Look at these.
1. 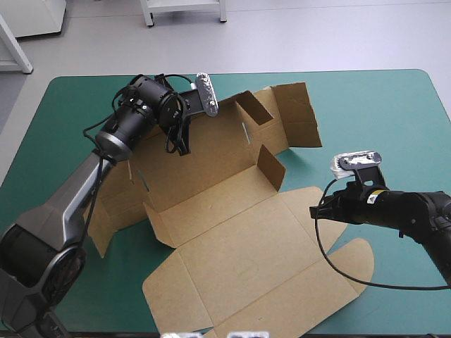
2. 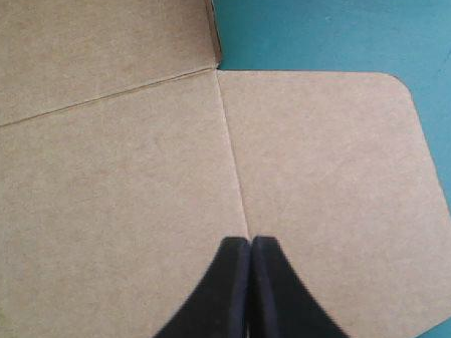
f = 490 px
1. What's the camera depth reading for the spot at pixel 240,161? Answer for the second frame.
The depth is 9.9 inches.
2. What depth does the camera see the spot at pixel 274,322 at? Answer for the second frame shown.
Looks like 3.2 inches.
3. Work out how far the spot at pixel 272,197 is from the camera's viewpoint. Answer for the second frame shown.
9.5 inches.
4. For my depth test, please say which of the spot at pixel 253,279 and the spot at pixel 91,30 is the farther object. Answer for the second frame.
The spot at pixel 91,30.
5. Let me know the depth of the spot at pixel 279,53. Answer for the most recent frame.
Maybe 10.7 inches.
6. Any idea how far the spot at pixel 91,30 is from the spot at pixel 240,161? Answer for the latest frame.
Around 4.8 inches, point to point.
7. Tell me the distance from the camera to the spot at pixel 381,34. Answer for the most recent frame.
It's roughly 10.2 inches from the lens.
